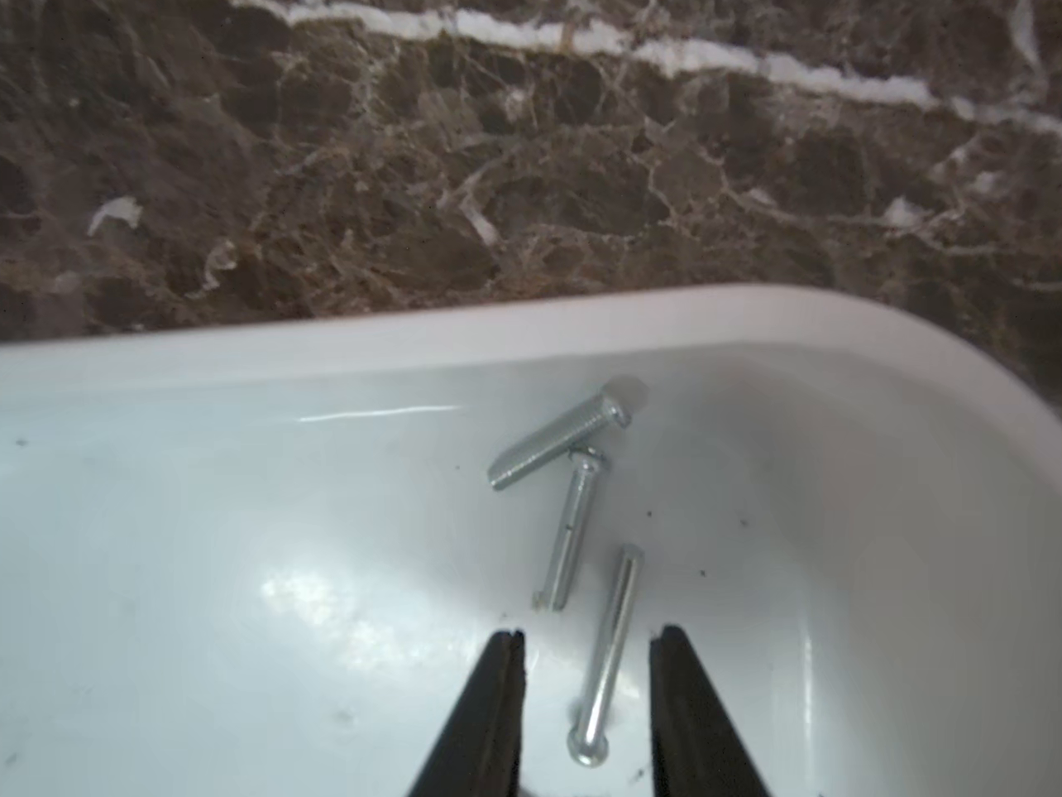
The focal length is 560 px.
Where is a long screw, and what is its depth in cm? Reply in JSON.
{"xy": [607, 649], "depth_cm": 12.5}
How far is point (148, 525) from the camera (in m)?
0.124
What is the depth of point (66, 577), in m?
0.125
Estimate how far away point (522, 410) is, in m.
0.123
